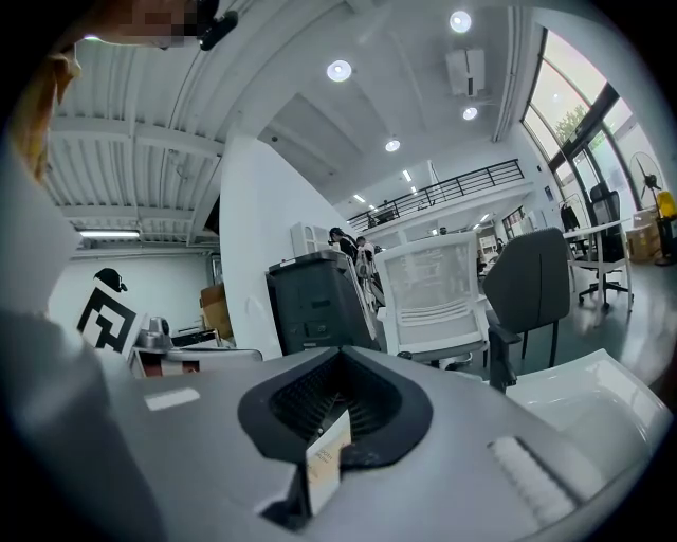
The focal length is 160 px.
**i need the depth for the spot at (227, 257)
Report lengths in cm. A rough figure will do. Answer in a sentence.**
From the viewpoint of this photo, the spot at (227, 257) is 99 cm away.

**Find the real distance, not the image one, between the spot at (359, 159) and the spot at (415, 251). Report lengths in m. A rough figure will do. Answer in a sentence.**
The actual distance between the spot at (359, 159) and the spot at (415, 251) is close to 6.08 m.

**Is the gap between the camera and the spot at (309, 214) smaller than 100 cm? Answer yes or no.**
no

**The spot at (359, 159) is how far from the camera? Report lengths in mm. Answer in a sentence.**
The z-distance from the camera to the spot at (359, 159) is 5198 mm.

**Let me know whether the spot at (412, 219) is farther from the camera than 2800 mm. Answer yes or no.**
yes

